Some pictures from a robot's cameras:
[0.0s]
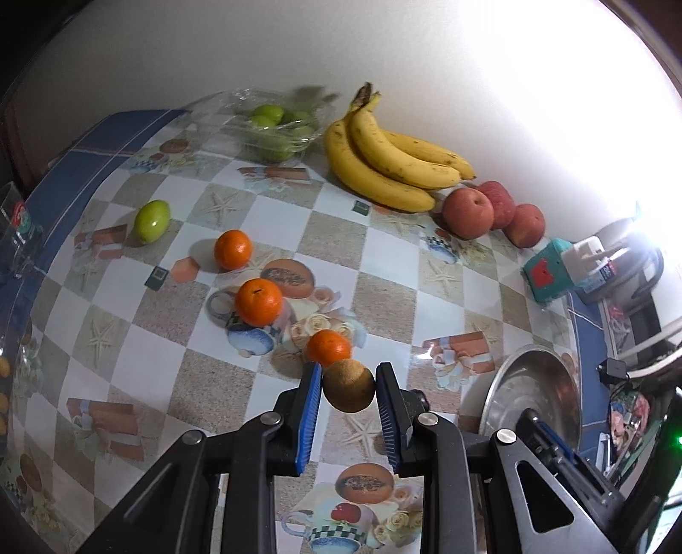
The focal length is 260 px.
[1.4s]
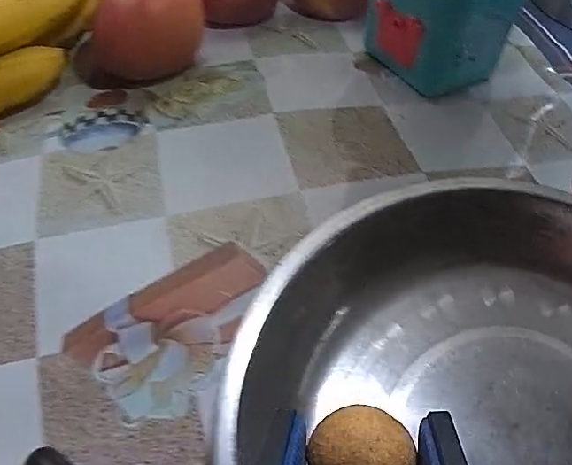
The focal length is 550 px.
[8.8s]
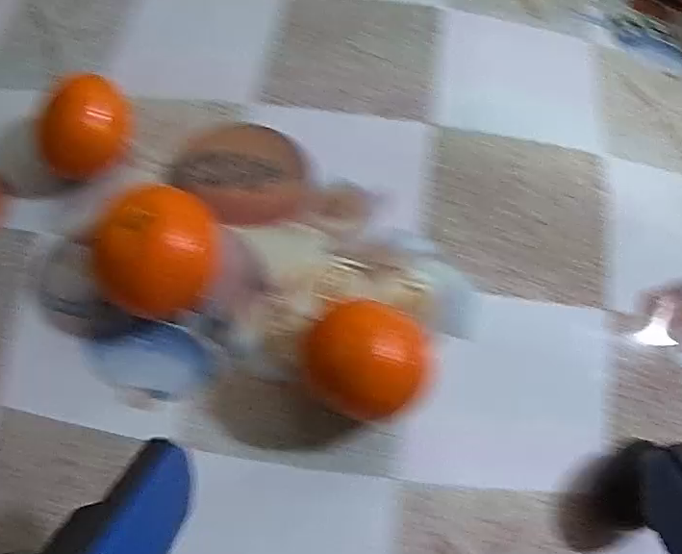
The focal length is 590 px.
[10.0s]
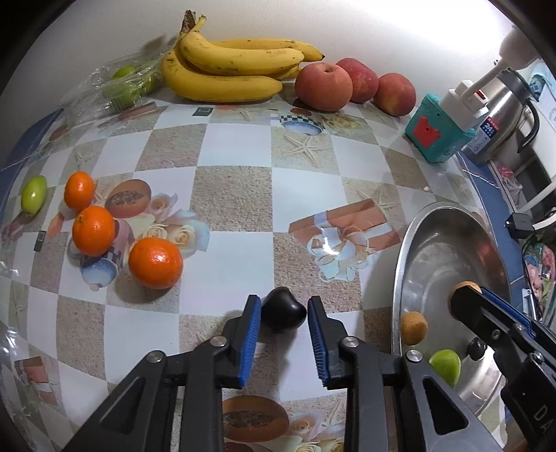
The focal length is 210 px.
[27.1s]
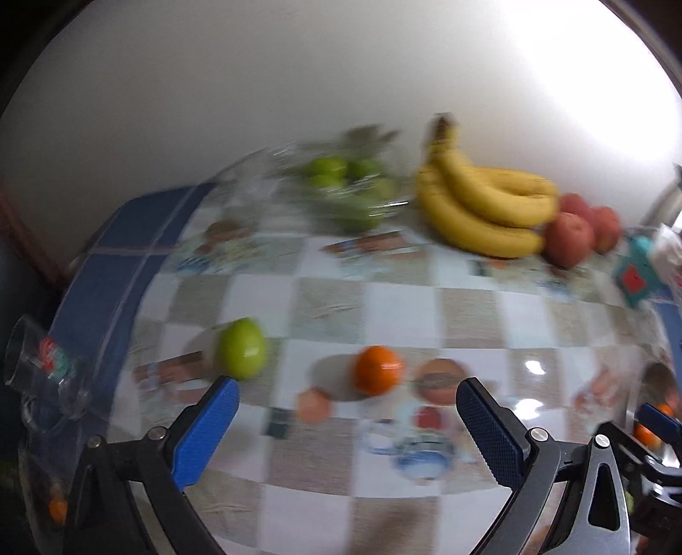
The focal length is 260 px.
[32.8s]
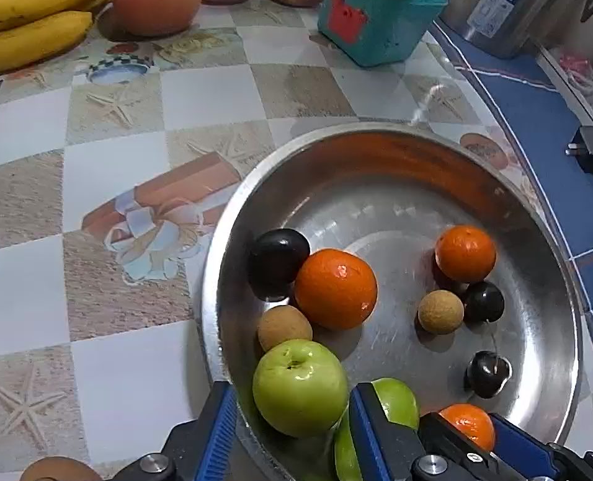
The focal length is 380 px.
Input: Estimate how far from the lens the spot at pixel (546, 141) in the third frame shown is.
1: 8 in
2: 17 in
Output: 1
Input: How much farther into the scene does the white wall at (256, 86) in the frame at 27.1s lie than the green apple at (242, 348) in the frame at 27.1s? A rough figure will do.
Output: 3 in.
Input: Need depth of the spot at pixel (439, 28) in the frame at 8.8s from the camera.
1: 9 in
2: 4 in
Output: 1
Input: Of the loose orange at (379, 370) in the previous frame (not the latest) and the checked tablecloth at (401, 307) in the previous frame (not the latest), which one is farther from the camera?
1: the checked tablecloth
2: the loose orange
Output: 1
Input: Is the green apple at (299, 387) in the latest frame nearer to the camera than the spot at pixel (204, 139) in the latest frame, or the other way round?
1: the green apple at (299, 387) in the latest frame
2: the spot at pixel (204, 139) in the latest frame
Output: 1
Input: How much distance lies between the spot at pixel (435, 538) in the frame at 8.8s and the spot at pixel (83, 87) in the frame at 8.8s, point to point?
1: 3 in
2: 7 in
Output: 2
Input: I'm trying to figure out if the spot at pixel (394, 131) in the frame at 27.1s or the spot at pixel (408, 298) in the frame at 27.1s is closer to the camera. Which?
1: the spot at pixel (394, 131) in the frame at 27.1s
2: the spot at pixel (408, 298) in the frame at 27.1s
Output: 2
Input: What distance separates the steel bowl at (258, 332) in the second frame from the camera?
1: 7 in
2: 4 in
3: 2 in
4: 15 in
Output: 1
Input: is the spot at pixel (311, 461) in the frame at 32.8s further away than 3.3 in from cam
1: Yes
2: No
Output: 1
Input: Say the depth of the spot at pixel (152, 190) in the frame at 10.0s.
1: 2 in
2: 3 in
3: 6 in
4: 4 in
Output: 3
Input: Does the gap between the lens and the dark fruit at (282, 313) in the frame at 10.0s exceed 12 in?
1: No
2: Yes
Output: 1
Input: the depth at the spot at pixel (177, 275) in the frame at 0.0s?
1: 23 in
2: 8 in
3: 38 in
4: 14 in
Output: 2
